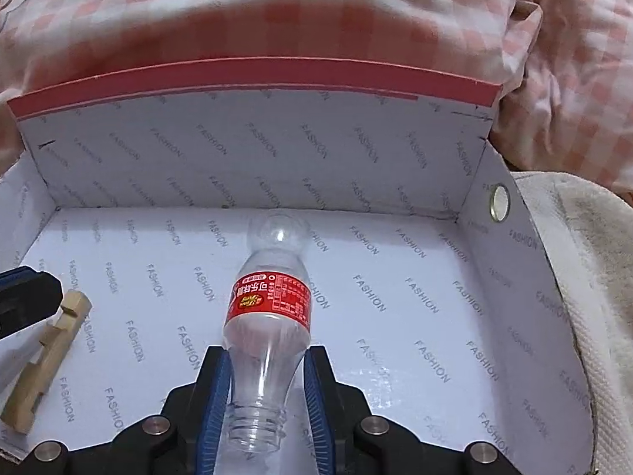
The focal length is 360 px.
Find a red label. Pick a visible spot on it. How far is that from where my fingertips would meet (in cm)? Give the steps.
Where the fingertips would meet: at (272, 363), depth ≈ 12.9 cm
Red label: at (267, 290), depth ≈ 12.2 cm
Forward = object depth − fingertip depth = 12.2 − 12.9 = -0.7 cm
Right of the fingertips ≈ -0.2 cm
Down from the fingertips ≈ -2.8 cm
Straight-line distance = √(forward² + right² + down²) = √((-0.7)² + (-0.2)² + (-2.8)²) = 2.9 cm
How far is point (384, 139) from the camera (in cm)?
16.8
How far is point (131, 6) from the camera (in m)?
0.14
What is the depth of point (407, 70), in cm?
13.8
